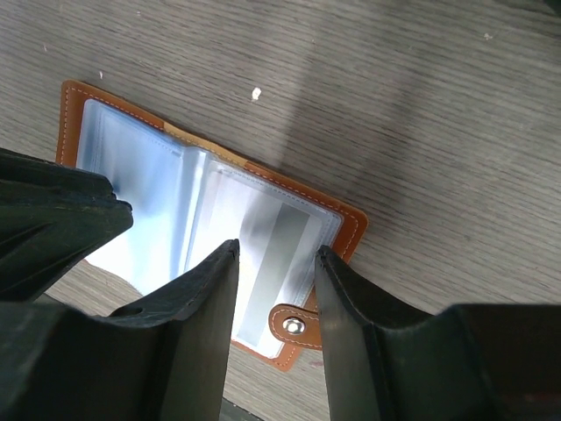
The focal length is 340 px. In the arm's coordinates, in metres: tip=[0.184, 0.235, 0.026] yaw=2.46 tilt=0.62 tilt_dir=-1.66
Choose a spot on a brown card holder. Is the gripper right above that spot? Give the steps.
Brown card holder: at (76, 92)
Going straight down, the gripper lands at: (282, 243)
Offset right in the image ≈ -0.105 m
Offset up in the image ≈ 0.063 m
Image right, in the arm's axes = (cos(yaw), sin(yaw)) = (cos(2.46), sin(2.46)) = (-0.777, 0.630)
Image up, in the arm's axes = (-sin(yaw), cos(yaw)) = (-0.630, -0.777)
Move = offset right × image right + offset up × image up = -0.105 × (-0.777, 0.630) + 0.063 × (-0.630, -0.777) = (0.042, -0.115) m
New position = tip + move = (0.184, 0.235) + (0.042, -0.115) = (0.226, 0.120) m
Length of the move = √(0.042² + (-0.115)²) = 0.122 m
Lined up (within 0.02 m)? 0.122 ≥ 0.02, so no
